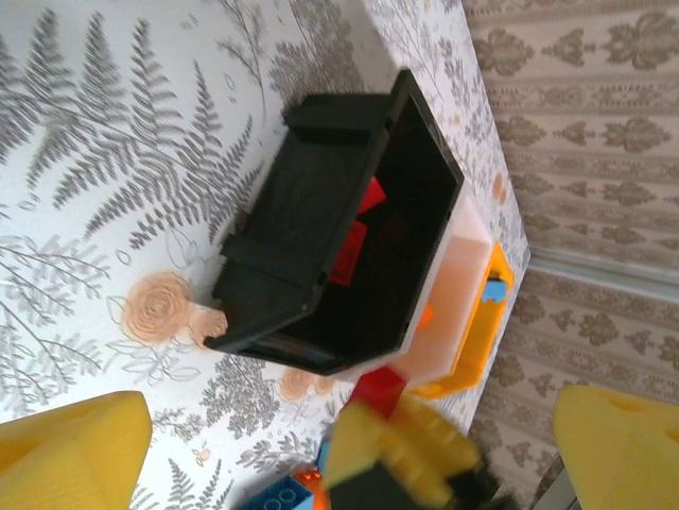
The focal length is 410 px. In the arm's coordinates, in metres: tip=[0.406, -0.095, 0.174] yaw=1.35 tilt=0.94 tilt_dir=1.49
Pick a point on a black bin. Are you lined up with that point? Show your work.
Black bin: at (293, 318)
Spot straight below the gripper: (67, 267)
Gap right in the image: about 0.067 m
Gap up in the image: about -0.032 m
Image right, in the arm's axes = (cos(yaw), sin(yaw)) = (cos(1.35), sin(1.35)) = (0.219, 0.976)
Image up, in the arm's axes = (-sin(yaw), cos(yaw)) = (-0.976, 0.219)
Move = gap right * image right + gap up * image up = 0.067 * (0.219, 0.976) + (-0.032) * (-0.976, 0.219) = (0.046, 0.058) m
Goal = tip + move = (0.406, -0.095) + (0.046, 0.058) = (0.452, -0.037) m
Length of the move = sqrt(0.046^2 + 0.058^2) = 0.074 m
Lined up (within 0.02 m)? 0.074 >= 0.02, so no
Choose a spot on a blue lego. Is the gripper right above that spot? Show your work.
Blue lego: at (286, 494)
Spot straight below the gripper: (67, 267)
Gap right in the image: about 0.109 m
Gap up in the image: about -0.233 m
Image right, in the arm's axes = (cos(yaw), sin(yaw)) = (cos(1.35), sin(1.35)) = (0.219, 0.976)
Image up, in the arm's axes = (-sin(yaw), cos(yaw)) = (-0.976, 0.219)
Move = gap right * image right + gap up * image up = 0.109 * (0.219, 0.976) + (-0.233) * (-0.976, 0.219) = (0.251, 0.055) m
Goal = tip + move = (0.406, -0.095) + (0.251, 0.055) = (0.657, -0.040) m
Length of the move = sqrt(0.251^2 + 0.055^2) = 0.257 m
Lined up (within 0.02 m)? 0.257 >= 0.02, so no
